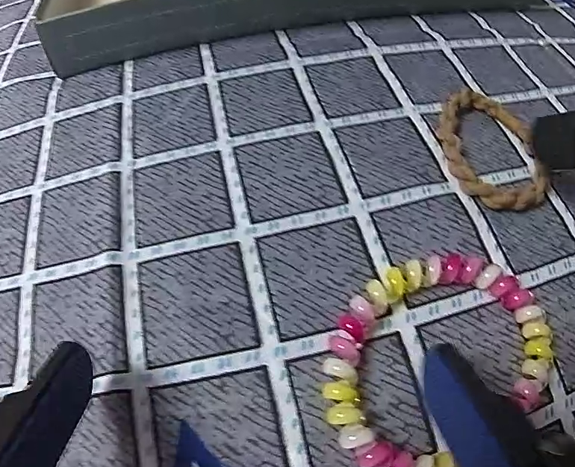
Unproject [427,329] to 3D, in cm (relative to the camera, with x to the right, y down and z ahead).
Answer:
(4.2, 2.8, 13.1)

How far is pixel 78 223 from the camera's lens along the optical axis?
156 mm

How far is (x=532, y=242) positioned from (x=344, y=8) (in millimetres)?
152

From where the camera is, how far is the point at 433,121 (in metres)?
0.182

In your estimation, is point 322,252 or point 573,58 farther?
point 573,58

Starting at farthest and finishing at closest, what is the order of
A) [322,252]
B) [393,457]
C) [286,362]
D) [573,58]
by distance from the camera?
[573,58] → [322,252] → [286,362] → [393,457]

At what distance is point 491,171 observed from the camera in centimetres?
16.6

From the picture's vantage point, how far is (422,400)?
119 millimetres

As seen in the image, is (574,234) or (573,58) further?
(573,58)

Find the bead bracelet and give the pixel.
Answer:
[342,393]

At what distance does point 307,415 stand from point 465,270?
0.213 ft

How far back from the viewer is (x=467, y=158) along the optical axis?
17.0 centimetres

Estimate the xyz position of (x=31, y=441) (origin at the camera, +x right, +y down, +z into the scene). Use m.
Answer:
(-0.048, 0.041, 0.072)

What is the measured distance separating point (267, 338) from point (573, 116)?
12.1 cm

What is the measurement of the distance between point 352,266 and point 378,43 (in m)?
0.129

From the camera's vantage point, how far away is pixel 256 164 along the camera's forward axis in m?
0.170

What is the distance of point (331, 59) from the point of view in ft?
0.678

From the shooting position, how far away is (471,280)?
13.7 centimetres
